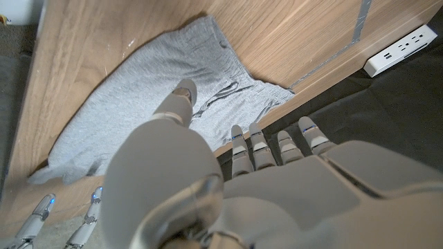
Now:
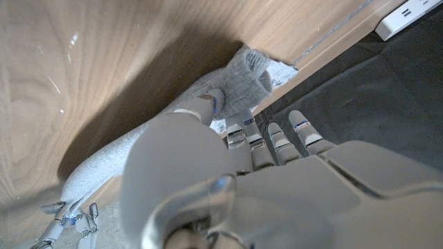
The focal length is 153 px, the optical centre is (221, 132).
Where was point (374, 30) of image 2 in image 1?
[363, 68]
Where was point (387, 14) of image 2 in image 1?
[372, 56]
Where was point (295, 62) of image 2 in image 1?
[292, 86]
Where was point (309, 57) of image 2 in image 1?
[304, 84]
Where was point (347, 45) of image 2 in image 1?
[339, 78]
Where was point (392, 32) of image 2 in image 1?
[377, 70]
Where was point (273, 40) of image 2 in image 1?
[273, 64]
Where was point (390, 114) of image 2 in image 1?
[378, 142]
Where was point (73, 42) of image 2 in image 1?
[129, 45]
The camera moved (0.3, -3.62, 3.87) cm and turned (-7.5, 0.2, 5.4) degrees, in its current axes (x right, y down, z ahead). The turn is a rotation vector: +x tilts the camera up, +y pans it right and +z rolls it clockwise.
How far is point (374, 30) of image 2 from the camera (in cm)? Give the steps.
Same point in image 1: (363, 68)
Lens distortion: small, but non-square pixels can throw off triangulation
Depth by eye ≈ 48.7 cm
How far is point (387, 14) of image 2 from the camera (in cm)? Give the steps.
Same point in image 1: (372, 56)
Lens distortion: small, but non-square pixels can throw off triangulation
Depth by eye ≈ 42.5 cm
